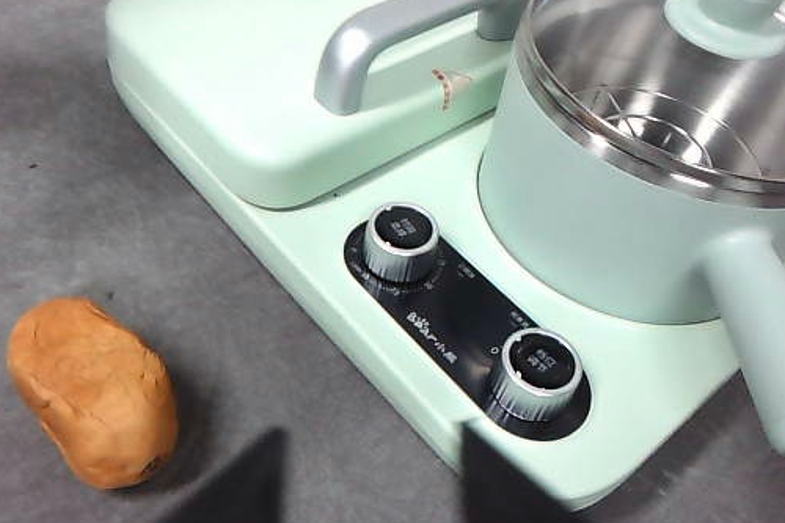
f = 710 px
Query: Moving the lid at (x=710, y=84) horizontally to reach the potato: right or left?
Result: left
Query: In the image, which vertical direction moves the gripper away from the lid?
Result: down
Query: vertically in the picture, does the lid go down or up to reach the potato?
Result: down
